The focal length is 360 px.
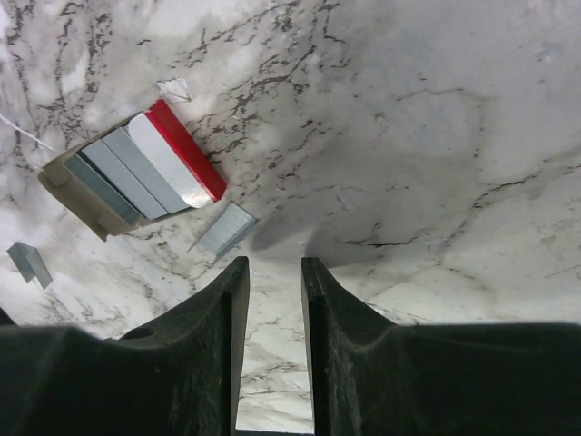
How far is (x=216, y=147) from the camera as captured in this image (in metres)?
0.123

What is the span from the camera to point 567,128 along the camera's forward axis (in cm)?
8.9

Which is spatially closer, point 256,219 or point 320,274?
point 320,274

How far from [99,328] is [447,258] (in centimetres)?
26.0

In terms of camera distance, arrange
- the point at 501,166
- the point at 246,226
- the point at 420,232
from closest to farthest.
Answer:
1. the point at 501,166
2. the point at 420,232
3. the point at 246,226

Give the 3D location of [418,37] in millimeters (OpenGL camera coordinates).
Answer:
(30, 43, -84)

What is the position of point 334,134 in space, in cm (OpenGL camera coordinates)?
(1.3, 2.5, -10.8)

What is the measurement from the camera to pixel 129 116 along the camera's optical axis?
0.407 ft

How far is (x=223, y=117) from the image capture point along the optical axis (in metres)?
0.114

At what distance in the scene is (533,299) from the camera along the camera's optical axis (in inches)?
5.16

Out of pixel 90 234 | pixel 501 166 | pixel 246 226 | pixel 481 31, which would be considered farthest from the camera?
pixel 90 234

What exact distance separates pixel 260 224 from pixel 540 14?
0.346 ft

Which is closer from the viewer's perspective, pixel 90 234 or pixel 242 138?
pixel 242 138

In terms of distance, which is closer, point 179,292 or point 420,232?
point 420,232

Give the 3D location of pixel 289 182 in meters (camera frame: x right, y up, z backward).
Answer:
(-0.001, 0.013, -0.125)

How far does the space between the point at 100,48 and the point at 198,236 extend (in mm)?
81

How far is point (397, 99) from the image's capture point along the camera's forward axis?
0.095 metres

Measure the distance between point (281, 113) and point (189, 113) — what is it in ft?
0.105

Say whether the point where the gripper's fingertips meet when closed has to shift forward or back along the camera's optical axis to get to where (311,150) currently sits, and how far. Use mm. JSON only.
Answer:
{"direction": "back", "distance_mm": 36}

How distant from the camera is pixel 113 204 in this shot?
0.147 meters

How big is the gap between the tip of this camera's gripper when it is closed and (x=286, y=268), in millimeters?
11

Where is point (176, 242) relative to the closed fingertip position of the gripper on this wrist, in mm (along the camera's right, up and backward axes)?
(-48, 7, -19)

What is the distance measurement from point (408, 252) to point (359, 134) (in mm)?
51

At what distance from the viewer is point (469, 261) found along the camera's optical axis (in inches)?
5.00

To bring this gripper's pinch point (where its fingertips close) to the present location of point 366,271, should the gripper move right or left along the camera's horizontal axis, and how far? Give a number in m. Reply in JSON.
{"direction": "right", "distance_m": 0.037}

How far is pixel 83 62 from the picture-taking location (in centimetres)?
11.4

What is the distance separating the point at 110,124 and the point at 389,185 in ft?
0.333
